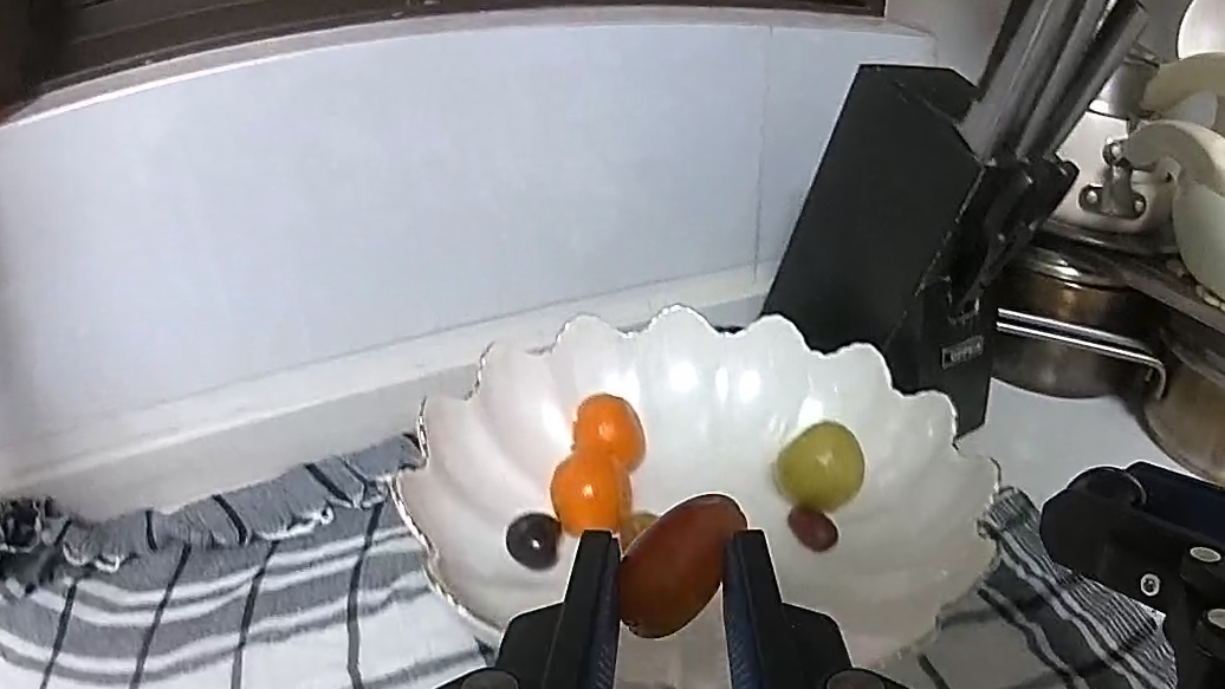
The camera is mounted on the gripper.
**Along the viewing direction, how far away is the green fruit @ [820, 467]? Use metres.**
The depth is 0.37 metres.

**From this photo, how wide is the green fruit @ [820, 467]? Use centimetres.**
5 centimetres or so.

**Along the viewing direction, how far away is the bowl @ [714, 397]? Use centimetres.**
I'd estimate 45 centimetres.

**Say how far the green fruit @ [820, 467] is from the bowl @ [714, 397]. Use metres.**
Roughly 0.10 metres.

